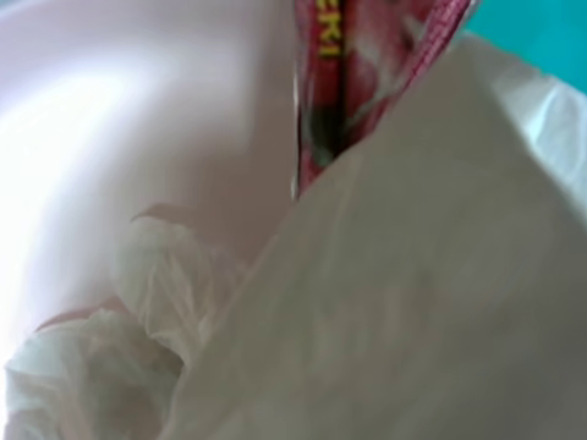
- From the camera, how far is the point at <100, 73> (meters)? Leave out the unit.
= 0.080
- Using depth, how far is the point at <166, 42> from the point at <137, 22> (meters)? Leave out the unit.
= 0.006
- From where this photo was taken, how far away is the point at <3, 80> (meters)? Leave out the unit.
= 0.078
